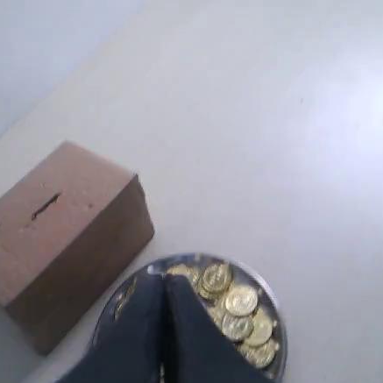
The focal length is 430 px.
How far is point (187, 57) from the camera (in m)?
0.821
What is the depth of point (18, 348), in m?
0.491
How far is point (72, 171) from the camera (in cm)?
51.6
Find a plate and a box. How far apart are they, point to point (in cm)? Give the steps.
Plate: pixel (279, 327), depth ≈ 43.5 cm
Box: pixel (51, 250), depth ≈ 44.2 cm
Offset across the image ≈ 24.2 cm
Depth offset = 44.2 - 43.5 = 0.7 cm
Distance = √(offset across the image² + depth offset²) = √(24.2² + 0.7²) = 24.2 cm
